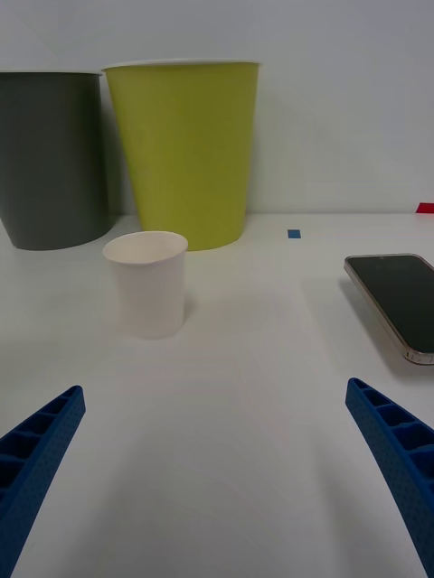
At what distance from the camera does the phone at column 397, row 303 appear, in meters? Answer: Its depth is about 0.29 meters.
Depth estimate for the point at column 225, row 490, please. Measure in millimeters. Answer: 199 millimeters.
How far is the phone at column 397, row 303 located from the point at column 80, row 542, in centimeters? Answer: Roughly 27 centimeters in a straight line.
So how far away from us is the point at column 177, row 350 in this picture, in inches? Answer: It's about 12 inches away.
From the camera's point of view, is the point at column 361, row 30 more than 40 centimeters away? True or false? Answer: true
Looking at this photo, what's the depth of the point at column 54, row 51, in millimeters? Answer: The camera is 538 millimeters from the point at column 54, row 51.
